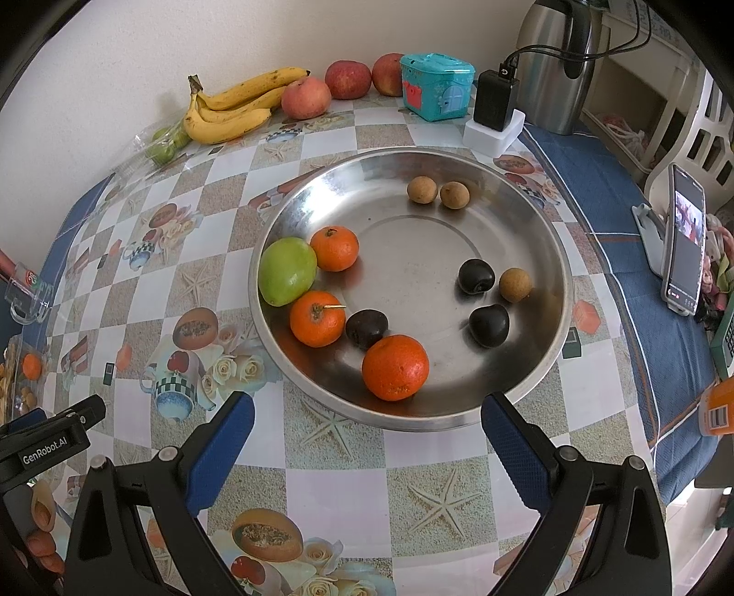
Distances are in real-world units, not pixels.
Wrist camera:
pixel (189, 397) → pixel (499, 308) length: 9.4 inches.
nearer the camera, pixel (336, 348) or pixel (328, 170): Pixel (336, 348).
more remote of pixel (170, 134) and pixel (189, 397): Pixel (170, 134).
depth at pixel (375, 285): 8.3 inches.
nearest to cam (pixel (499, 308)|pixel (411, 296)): Pixel (499, 308).
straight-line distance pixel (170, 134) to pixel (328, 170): 13.8 inches.
